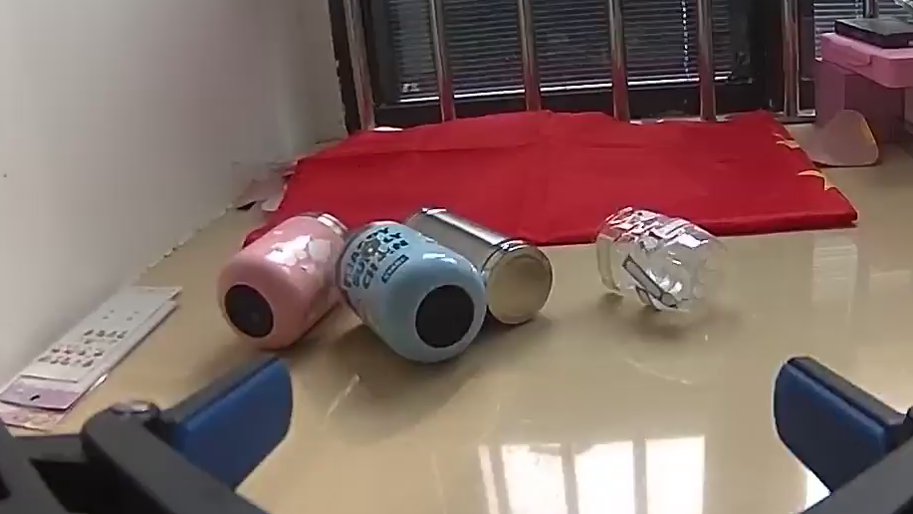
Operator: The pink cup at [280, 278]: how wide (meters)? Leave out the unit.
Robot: 0.083
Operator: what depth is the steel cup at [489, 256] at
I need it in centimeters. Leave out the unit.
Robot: 55.1
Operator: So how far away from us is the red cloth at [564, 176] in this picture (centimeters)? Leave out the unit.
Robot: 83.4
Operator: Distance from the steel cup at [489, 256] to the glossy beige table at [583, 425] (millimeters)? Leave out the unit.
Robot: 162
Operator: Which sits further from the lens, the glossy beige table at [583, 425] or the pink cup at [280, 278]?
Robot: pink cup
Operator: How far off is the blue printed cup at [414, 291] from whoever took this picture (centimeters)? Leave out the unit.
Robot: 48.9
